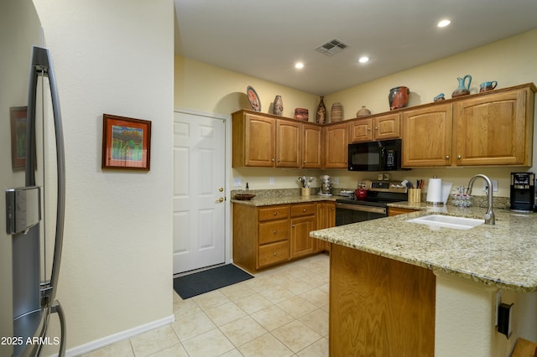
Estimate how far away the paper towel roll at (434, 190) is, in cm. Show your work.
Edges: (435, 177), (433, 203)
True size ≈ 30.7 cm
Size in pixels = √((435 - 433)² + (203 - 177)²) = 26 px
Focal length ≈ 250 px
Depth = focal length × true size / size in pixels = 250 × 30.7 / 26 = 295.2 cm
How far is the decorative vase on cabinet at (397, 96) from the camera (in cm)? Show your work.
Edges: (399, 86), (399, 108)
True size ≈ 29.7 cm
Size in pixels = 108 - 86 = 22 px
Depth = focal length × true size / size in pixels = 250 × 29.7 / 22 = 337.5 cm
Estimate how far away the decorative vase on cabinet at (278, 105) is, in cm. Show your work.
Edges: (279, 95), (277, 115)
True size ≈ 30.5 cm
Size in pixels = √((279 - 277)² + (115 - 95)²) = 20 px
Depth = focal length × true size / size in pixels = 250 × 30.5 / 20 = 381.2 cm
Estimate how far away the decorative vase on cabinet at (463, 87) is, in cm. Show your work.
Edges: (466, 74), (466, 95)
True size ≈ 22.7 cm
Size in pixels = 95 - 74 = 21 px
Depth = focal length × true size / size in pixels = 250 × 22.7 / 21 = 270.2 cm
